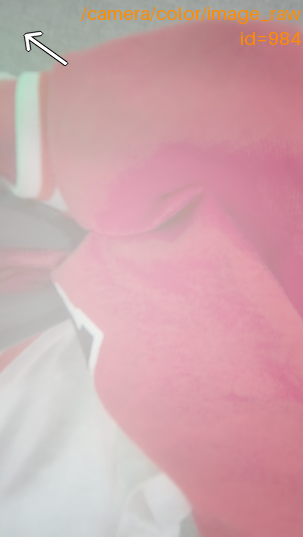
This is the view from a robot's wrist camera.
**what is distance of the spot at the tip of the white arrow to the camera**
8.8 cm

